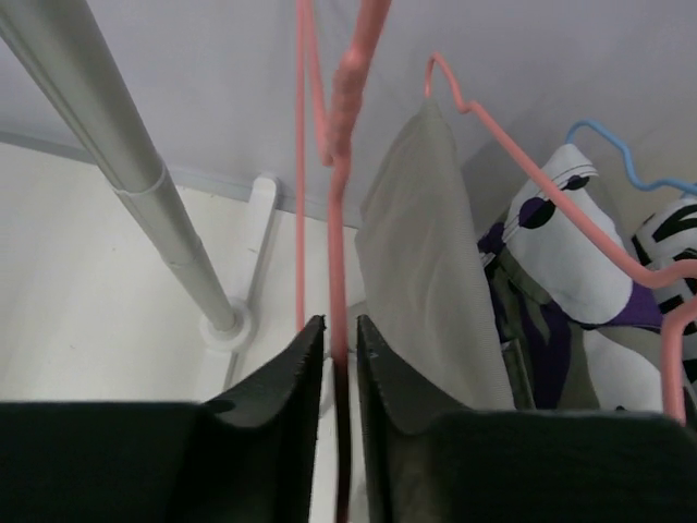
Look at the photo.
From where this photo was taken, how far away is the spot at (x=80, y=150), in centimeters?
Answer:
54.4 centimeters
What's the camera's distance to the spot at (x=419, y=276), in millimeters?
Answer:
258 millimeters
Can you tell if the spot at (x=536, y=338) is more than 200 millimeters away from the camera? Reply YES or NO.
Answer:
YES
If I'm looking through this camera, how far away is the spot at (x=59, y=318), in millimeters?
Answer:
469 millimeters
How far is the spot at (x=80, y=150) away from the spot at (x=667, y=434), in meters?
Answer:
0.651 meters
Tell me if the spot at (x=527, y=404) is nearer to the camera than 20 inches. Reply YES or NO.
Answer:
YES
